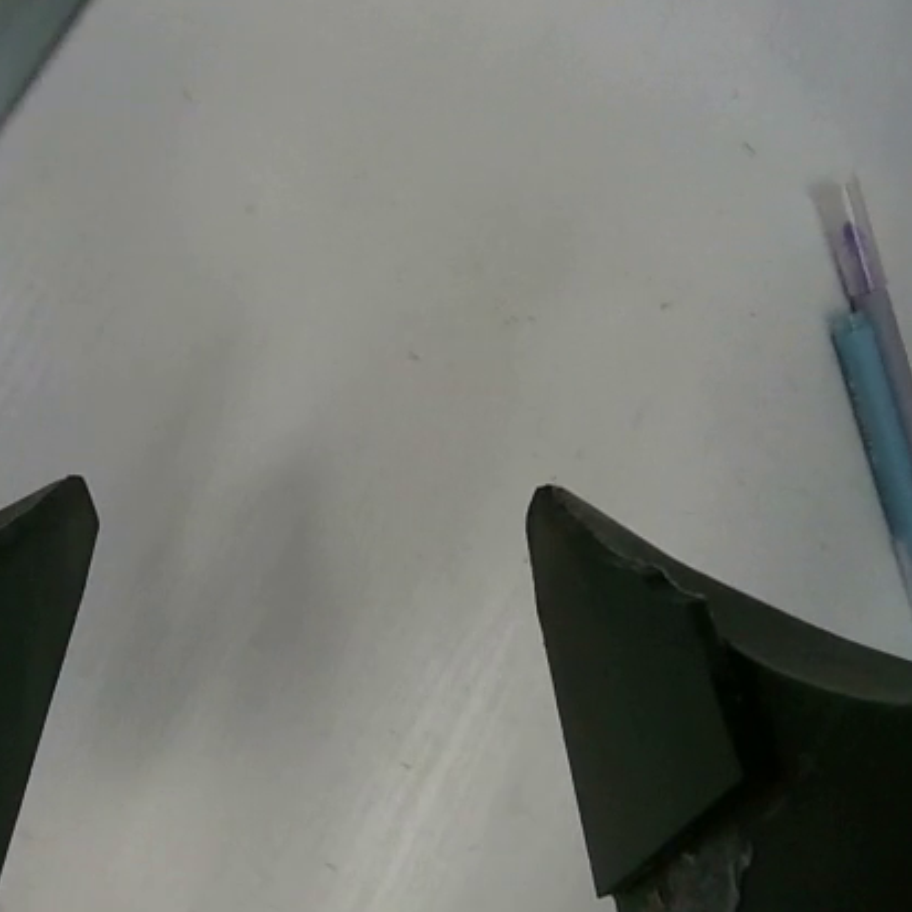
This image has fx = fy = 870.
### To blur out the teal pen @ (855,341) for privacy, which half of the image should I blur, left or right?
right

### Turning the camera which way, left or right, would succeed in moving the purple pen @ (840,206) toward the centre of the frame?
right

